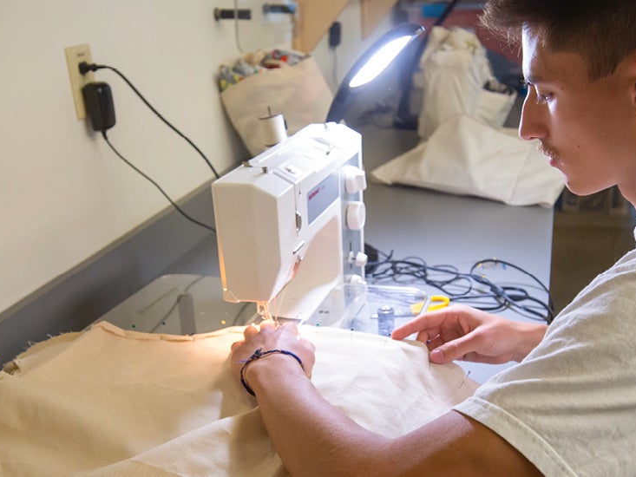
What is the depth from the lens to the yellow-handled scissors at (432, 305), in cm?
131.1
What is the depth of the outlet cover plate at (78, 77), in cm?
130.9
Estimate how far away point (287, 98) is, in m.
1.845
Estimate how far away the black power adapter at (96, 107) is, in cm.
133.3
